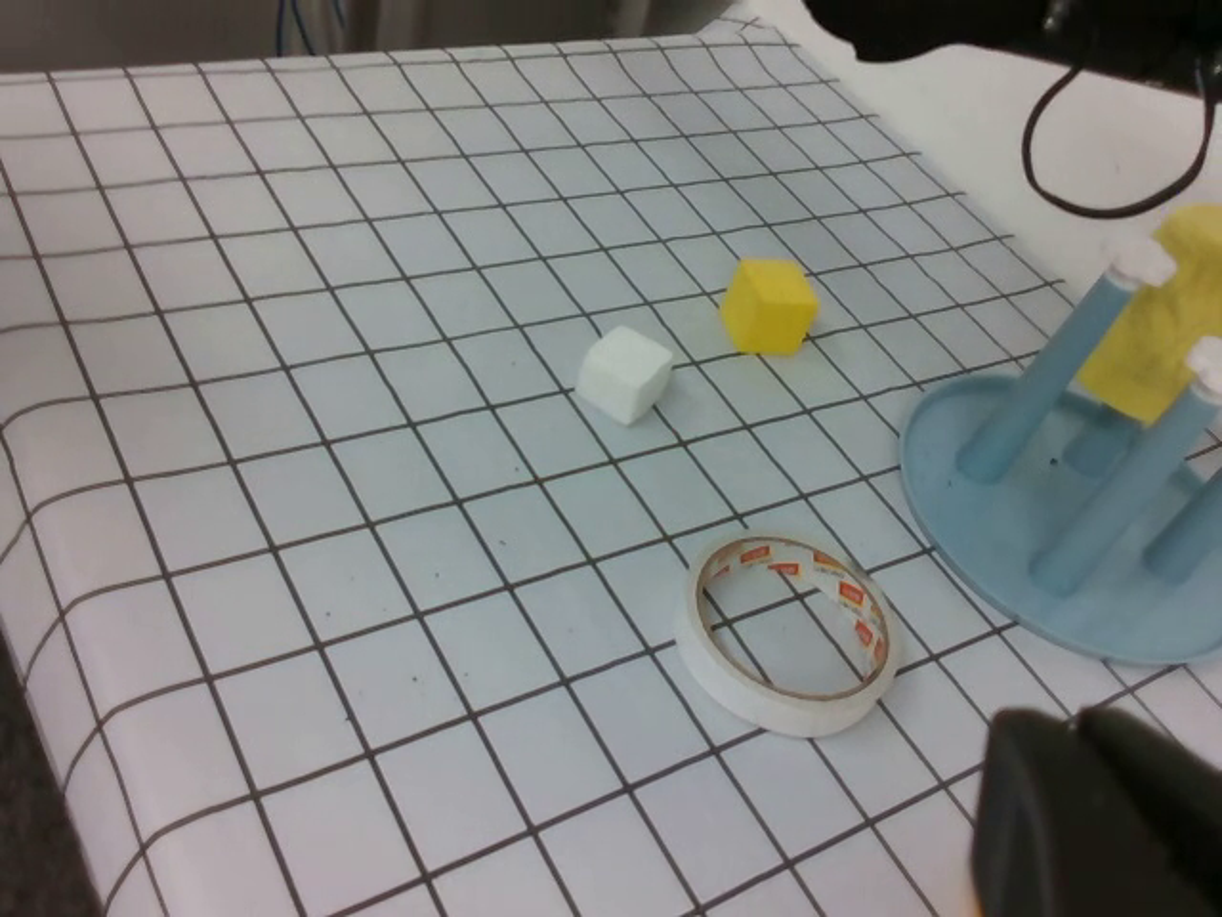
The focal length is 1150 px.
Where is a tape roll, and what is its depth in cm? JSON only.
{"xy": [799, 715], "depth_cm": 43.1}
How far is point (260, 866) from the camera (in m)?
0.361
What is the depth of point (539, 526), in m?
0.482
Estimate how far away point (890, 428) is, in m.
0.583
